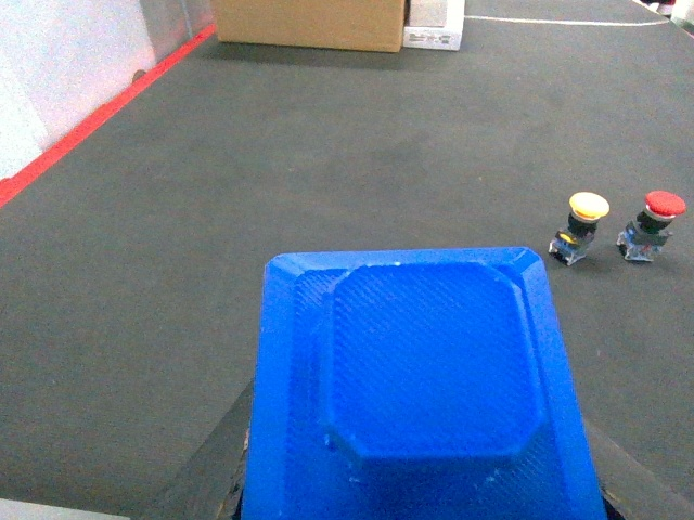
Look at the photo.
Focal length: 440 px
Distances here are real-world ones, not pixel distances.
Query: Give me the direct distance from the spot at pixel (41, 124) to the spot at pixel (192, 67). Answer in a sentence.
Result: It's about 372 mm.
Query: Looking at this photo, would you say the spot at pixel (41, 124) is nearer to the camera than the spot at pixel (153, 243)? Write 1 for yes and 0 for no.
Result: 0
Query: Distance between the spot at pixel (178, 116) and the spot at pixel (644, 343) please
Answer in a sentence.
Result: I get 796 mm.
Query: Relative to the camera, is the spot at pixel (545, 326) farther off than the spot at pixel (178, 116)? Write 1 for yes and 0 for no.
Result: 0
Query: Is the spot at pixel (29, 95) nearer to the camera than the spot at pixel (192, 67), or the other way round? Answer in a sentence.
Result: I'd say the spot at pixel (29, 95).
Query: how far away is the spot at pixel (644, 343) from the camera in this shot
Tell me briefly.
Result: Looks like 427 mm.
